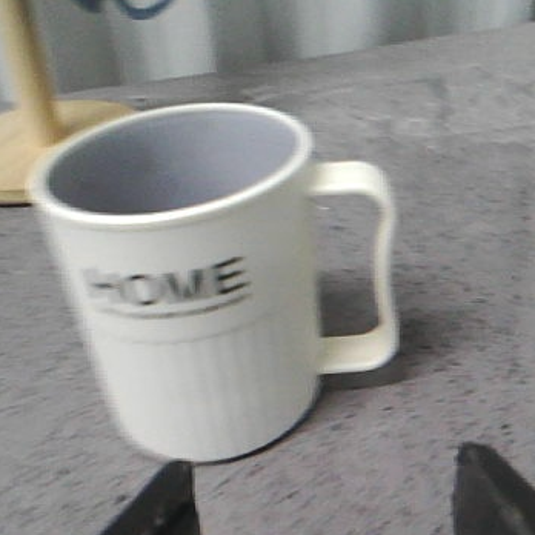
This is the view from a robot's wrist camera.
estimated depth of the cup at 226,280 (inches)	8.6
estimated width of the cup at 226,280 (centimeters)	10.7
